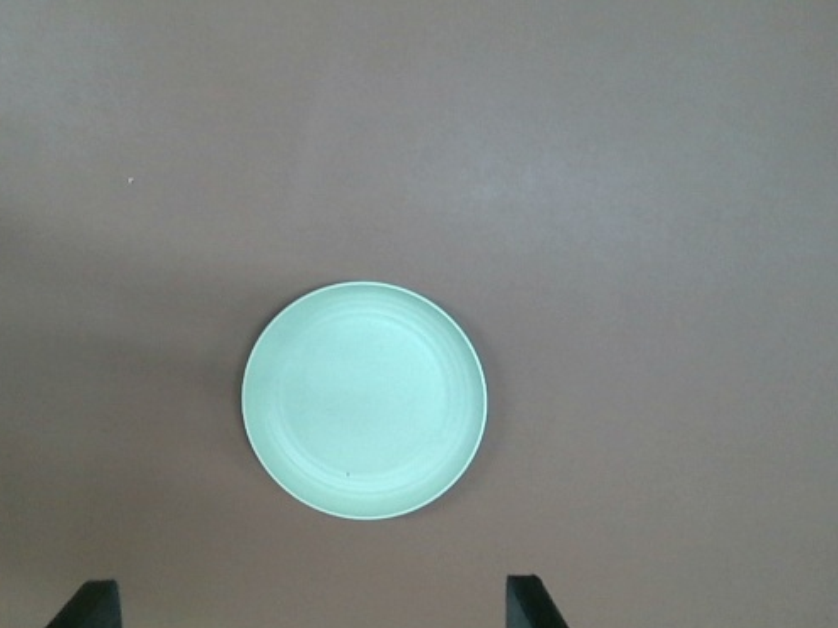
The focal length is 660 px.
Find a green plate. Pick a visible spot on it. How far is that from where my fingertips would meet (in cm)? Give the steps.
Where the fingertips would meet: pixel (314, 590), depth: about 16.4 cm
Green plate: pixel (362, 399), depth: about 61.8 cm
Forward = object depth - fingertip depth = 61.8 - 16.4 = 45.4 cm
Right of the fingertips: about 1.6 cm
Down from the fingertips: about -1.5 cm
Distance = sqrt(forward^2 + right^2 + down^2) = sqrt(45.4^2 + 1.6^2 + (-1.5)^2) = 45.5 cm
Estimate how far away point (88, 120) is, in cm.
59.7
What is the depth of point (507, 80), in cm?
56.2
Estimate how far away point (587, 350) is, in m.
0.60
